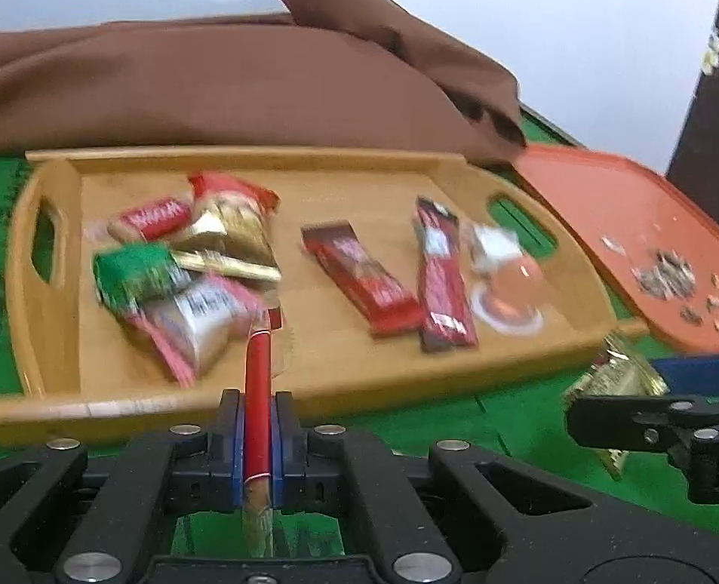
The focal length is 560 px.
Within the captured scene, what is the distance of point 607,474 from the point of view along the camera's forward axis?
268mm

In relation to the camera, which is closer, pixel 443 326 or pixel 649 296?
pixel 443 326

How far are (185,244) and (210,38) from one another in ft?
0.95

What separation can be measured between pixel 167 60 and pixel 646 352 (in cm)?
45.1

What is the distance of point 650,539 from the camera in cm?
6.5

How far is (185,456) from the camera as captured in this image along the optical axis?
9.9 cm

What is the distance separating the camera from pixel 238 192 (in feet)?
1.06

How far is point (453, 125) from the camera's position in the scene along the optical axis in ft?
1.81

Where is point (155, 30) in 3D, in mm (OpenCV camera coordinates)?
(-181, -242, 453)

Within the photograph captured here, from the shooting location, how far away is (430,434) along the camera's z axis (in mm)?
268

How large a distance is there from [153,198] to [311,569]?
34.8 centimetres

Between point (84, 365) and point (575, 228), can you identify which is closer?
point (84, 365)

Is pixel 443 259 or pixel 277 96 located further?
pixel 277 96

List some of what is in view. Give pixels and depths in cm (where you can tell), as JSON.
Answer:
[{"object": "wooden tray", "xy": [53, 402], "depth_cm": 19.3}, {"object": "green packet", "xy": [140, 275], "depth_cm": 25.8}, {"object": "thin red snack packet", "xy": [256, 394]}, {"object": "orange tray", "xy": [588, 191], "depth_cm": 58.3}, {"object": "brown cloth", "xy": [152, 87], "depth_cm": 42.2}]

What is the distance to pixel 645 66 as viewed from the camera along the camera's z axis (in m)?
1.20

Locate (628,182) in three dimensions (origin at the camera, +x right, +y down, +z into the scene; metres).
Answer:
(0.339, -0.129, 0.637)

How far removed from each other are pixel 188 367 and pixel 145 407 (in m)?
0.03

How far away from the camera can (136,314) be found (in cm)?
24.2
